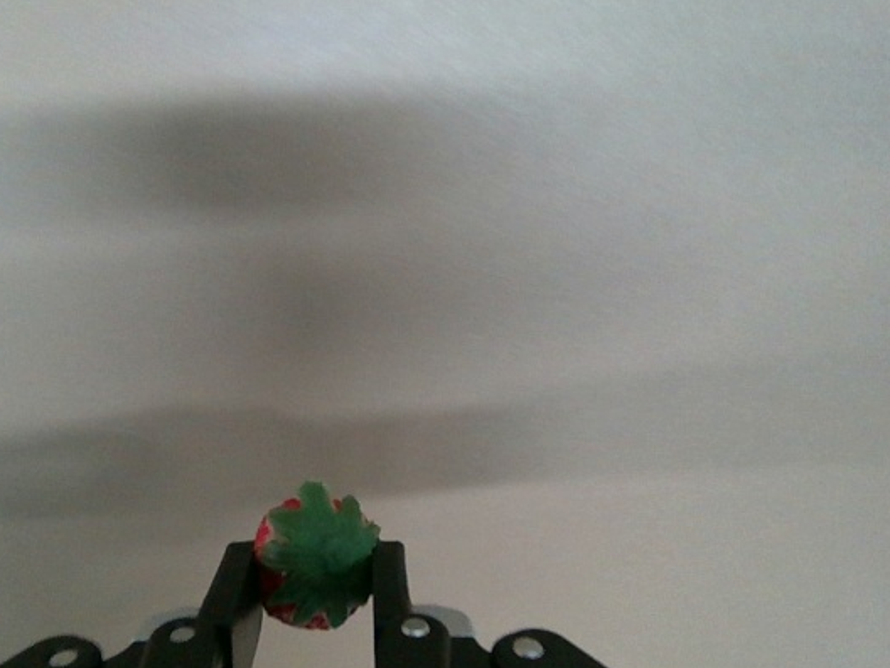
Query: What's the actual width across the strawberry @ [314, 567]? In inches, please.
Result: 1.0in.
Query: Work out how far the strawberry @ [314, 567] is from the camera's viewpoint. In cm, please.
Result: 14.1cm.
